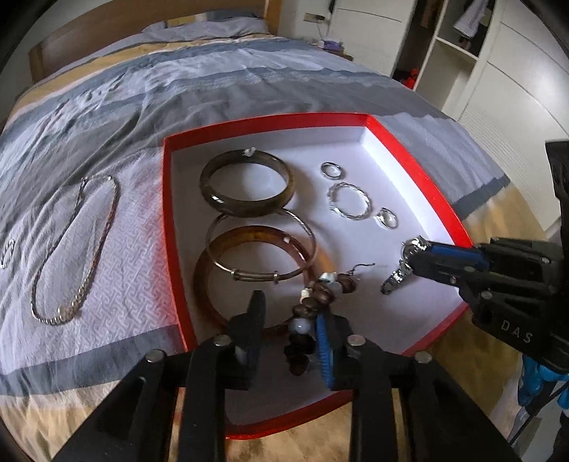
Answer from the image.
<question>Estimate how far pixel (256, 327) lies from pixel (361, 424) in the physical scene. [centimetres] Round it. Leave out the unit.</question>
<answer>6</answer>
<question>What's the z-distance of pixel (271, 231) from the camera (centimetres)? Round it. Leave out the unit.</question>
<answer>15</answer>
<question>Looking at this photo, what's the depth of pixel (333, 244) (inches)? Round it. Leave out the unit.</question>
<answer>6</answer>
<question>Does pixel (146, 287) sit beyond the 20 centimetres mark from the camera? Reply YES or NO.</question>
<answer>NO</answer>
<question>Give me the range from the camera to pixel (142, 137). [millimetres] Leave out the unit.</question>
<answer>211</answer>
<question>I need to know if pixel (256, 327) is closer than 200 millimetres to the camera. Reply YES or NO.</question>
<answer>YES</answer>
